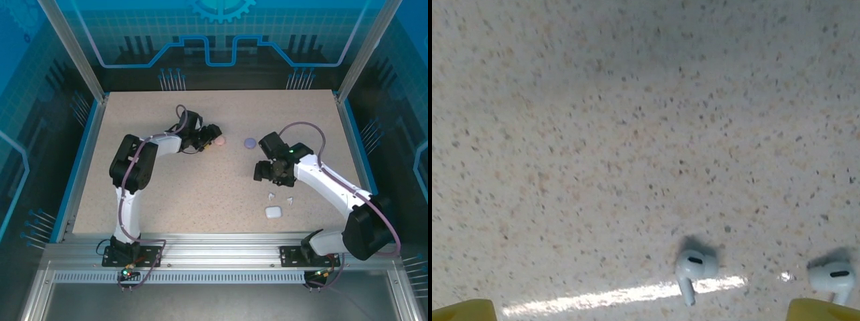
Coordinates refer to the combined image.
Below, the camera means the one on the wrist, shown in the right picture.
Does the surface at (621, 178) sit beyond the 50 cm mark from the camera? no
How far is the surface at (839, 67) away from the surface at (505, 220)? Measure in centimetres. 19.5
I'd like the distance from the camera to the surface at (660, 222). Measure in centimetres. 20.0
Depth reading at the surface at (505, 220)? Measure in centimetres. 20.9
